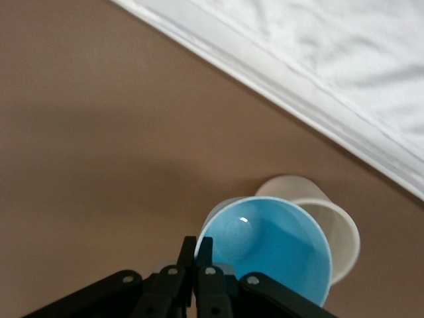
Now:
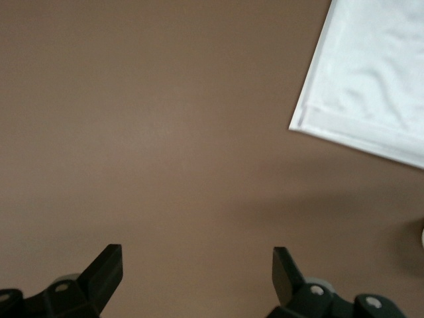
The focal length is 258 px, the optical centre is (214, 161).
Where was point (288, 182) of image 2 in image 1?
[88, 80]
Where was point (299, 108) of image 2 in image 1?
out of view
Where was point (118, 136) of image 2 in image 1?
out of view
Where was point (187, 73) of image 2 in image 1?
out of view
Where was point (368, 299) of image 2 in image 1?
on the gripper
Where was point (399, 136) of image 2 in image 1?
[254, 45]
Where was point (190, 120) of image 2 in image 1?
out of view
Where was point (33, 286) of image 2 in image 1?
out of view
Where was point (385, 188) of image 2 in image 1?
[220, 121]
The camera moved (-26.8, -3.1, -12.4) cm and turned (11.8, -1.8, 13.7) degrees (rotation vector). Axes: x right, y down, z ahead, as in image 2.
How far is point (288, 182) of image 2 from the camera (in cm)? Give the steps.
Same point in image 1: (88, 80)
Lens distortion: small
With the camera's turn undone = (88, 80) rotated by (-11.8, 1.8, -13.7) degrees = (93, 165)
Disparity in x = 93 - 288 = -195 px
Pixels from centre = 93 - 214 = -121 px
Depth = (focal length * move right - pixels from centre * move ahead) / disparity = (258 * (-26.8) - (-121) * (-12.4)) / (-195) = (-6914.4 - 1500.4) / (-195) = -8414.8 / (-195) = 43.2 cm
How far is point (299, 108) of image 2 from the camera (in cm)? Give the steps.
Same point in image 1: out of view, so can't triangulate
Depth by eye ~ 41.7 cm
